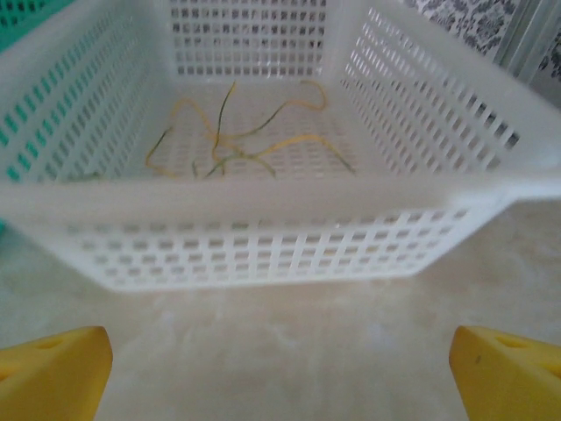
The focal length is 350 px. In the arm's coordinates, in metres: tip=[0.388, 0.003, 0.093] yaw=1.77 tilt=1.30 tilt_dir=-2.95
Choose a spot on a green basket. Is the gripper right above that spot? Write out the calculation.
Green basket: at (22, 22)
Spot straight below the gripper: below the image
Offset right in the image ≈ -0.160 m
Offset up in the image ≈ 0.192 m
Image right, in the arm's axes = (cos(yaw), sin(yaw)) = (cos(1.77), sin(1.77)) = (-0.198, 0.980)
Image up, in the arm's axes = (-sin(yaw), cos(yaw)) = (-0.980, -0.198)
Move = offset right × image right + offset up × image up = -0.160 × (-0.198, 0.980) + 0.192 × (-0.980, -0.198) = (-0.156, -0.195) m
Target = tip + move = (0.388, 0.003) + (-0.156, -0.195) = (0.232, -0.192) m
Length of the move = √((-0.156)² + (-0.195)²) = 0.250 m
Lined up (within 0.02 m)? 0.250 ≥ 0.02, so no
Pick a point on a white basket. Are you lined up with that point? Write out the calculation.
White basket: at (447, 142)
Spot straight below the gripper: below the image
Offset right in the image ≈ 0.107 m
Offset up in the image ≈ 0.145 m
Image right, in the arm's axes = (cos(yaw), sin(yaw)) = (cos(1.77), sin(1.77)) = (-0.198, 0.980)
Image up, in the arm's axes = (-sin(yaw), cos(yaw)) = (-0.980, -0.198)
Move = offset right × image right + offset up × image up = 0.107 × (-0.198, 0.980) + 0.145 × (-0.980, -0.198) = (-0.163, 0.076) m
Target = tip + move = (0.388, 0.003) + (-0.163, 0.076) = (0.225, 0.079) m
Length of the move = √((-0.163)² + 0.076²) = 0.180 m
Lined up (within 0.02 m)? 0.180 ≥ 0.02, so no
